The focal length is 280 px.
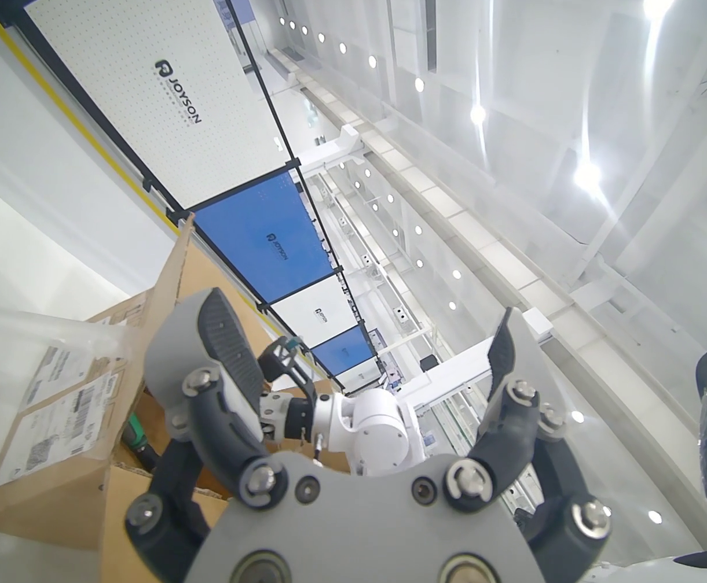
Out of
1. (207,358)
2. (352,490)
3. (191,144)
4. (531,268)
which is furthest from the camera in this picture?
(531,268)

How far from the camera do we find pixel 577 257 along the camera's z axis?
4467 mm

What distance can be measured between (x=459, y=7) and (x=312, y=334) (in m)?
5.78

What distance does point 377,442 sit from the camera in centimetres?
35.5

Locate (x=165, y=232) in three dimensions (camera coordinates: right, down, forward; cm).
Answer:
(-149.2, -46.8, 221.1)

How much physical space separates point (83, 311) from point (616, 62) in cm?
520.3

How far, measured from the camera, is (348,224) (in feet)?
26.91

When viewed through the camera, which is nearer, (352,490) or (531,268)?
(352,490)

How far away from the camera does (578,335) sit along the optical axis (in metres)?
4.49

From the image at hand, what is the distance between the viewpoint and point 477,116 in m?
4.88

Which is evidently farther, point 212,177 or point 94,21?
point 212,177

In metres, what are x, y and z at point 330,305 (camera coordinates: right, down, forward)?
(-0.323, 0.208, 4.100)

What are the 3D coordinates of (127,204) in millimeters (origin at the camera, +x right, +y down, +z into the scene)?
(-1525, -586, 1855)

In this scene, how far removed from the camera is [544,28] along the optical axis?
333.9 centimetres

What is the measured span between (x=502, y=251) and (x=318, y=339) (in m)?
4.10

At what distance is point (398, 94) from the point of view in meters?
6.36

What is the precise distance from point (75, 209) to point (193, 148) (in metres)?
1.01

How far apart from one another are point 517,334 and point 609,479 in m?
6.65

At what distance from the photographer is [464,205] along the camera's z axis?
242.42 inches

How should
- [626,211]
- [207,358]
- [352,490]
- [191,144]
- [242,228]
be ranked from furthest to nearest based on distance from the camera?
[626,211]
[242,228]
[191,144]
[207,358]
[352,490]

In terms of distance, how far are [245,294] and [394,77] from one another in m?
6.06

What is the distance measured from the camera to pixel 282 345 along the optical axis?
0.38 meters

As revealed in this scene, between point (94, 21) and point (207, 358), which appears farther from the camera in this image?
point (94, 21)
